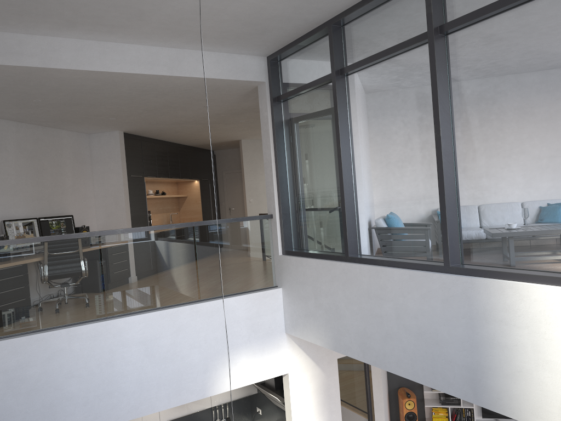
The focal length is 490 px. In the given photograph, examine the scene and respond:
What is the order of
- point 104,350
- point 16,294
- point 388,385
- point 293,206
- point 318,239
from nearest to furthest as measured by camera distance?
point 16,294 → point 104,350 → point 318,239 → point 293,206 → point 388,385

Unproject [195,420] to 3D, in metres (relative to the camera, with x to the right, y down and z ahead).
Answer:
(-1.36, 3.38, 7.83)

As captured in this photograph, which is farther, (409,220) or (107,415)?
(107,415)

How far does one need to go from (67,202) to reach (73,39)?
3906 millimetres

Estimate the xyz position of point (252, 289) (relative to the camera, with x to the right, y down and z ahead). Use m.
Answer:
(-0.33, 0.95, 5.82)

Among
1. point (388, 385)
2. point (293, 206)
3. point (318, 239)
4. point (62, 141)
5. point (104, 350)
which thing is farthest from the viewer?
point (388, 385)

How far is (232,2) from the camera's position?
4188 millimetres

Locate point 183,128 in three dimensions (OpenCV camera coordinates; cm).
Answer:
(-177, -150, 889)

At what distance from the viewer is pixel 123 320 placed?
494 centimetres

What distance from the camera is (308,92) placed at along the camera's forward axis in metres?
5.40

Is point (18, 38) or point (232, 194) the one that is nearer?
point (18, 38)

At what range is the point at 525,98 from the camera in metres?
3.26

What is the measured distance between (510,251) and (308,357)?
10.9 feet

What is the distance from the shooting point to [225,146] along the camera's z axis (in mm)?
12145

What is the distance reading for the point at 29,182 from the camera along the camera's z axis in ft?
23.7

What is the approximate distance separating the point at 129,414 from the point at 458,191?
3.86m

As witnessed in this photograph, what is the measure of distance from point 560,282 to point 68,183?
289 inches

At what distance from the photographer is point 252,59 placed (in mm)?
5766

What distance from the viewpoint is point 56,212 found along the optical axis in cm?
774

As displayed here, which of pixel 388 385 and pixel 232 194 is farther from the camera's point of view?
pixel 232 194

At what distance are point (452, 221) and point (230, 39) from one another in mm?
2986

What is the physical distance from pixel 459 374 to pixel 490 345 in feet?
1.36

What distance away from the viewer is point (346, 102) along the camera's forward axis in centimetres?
484
